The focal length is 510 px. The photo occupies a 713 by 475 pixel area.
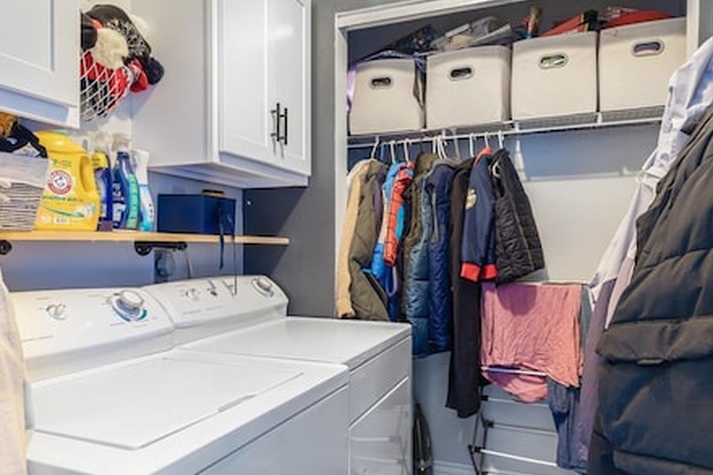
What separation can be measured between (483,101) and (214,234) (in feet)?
4.41

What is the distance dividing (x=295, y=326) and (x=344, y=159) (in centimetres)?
85

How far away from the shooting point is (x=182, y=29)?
1.72 metres

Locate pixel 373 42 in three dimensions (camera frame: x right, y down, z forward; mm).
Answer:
(91, -1067, 2835)

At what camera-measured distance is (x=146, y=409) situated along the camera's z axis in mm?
990

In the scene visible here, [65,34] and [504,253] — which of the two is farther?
[504,253]

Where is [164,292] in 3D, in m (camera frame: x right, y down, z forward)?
(-0.64, 0.18, 1.66)

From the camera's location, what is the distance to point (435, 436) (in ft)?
8.74

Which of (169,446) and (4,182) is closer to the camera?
(169,446)

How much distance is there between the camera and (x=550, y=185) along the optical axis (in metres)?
2.52

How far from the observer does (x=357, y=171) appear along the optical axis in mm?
2411

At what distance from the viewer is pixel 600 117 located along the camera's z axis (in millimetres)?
2235

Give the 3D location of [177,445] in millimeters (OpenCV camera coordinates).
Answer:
(-292, 339, 806)

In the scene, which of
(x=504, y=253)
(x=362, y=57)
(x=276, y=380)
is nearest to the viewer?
(x=276, y=380)

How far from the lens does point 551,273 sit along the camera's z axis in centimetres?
251

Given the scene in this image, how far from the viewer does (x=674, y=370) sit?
90cm

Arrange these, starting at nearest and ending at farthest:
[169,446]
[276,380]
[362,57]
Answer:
1. [169,446]
2. [276,380]
3. [362,57]

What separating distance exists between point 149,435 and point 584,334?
6.32 ft

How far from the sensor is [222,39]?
1.72 meters

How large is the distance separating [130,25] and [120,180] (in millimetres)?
499

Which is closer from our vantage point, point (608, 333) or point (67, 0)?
point (608, 333)

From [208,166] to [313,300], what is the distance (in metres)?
0.86

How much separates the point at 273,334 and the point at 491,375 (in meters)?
1.08
